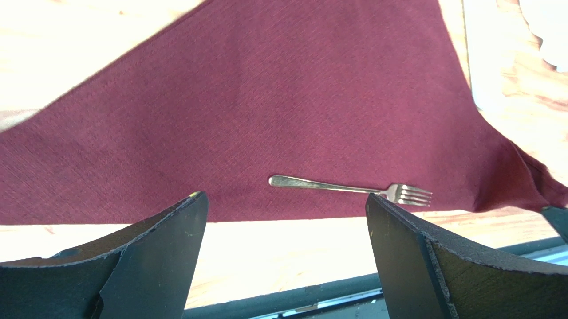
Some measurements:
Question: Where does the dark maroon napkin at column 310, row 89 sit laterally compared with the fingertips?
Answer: 2.2 centimetres right

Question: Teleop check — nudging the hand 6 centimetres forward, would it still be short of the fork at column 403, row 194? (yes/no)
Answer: Yes

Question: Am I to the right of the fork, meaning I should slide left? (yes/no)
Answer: No

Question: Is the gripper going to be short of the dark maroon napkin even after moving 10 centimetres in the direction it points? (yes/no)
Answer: Yes

